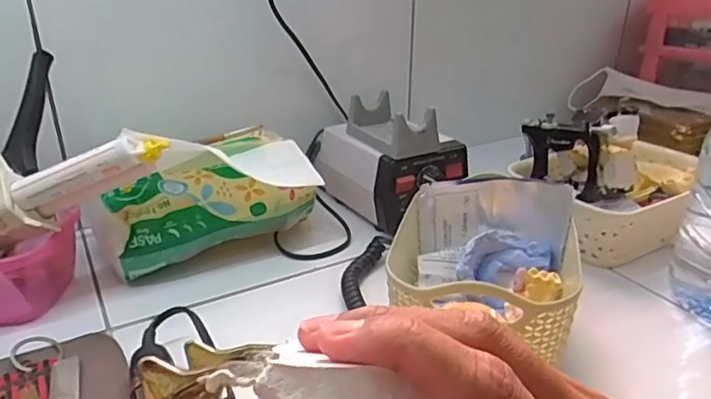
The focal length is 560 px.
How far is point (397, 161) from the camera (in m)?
0.54
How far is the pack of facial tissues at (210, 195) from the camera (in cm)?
52.1
